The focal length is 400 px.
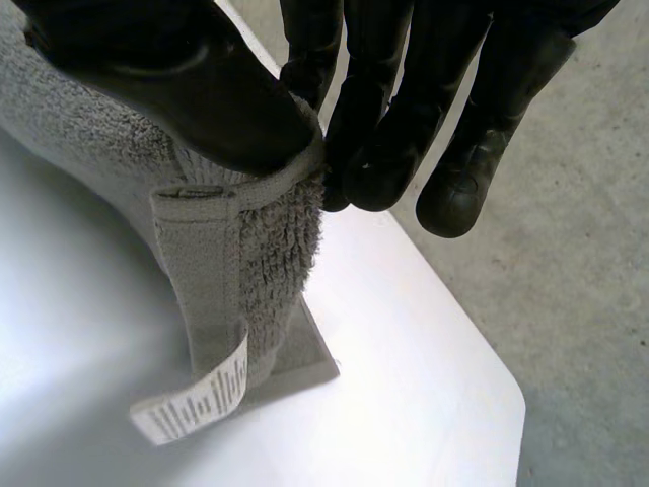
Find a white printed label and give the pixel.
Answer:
[194,401]

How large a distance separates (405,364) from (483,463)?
0.547ft

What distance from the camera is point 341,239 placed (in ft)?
1.997

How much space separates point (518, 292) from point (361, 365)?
399mm

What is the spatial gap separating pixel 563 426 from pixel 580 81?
1.950ft

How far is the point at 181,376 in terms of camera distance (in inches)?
12.33

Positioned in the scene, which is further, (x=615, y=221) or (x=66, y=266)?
(x=615, y=221)

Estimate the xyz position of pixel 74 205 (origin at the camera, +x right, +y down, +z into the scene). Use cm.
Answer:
(-20.3, -2.9, 32.7)

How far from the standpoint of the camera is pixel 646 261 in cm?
60.8

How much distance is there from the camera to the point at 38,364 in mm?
256

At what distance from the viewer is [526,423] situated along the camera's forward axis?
2.479 feet

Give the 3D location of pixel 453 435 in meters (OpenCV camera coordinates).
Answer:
(0.172, 0.253, 0.514)

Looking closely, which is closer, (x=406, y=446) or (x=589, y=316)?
(x=406, y=446)

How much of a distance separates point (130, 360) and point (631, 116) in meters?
0.717

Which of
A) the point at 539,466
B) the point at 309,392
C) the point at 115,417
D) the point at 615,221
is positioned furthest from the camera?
the point at 539,466

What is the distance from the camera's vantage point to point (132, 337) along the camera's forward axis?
0.998ft

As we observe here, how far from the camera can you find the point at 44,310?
27.5cm

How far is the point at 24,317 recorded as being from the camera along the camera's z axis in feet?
0.870
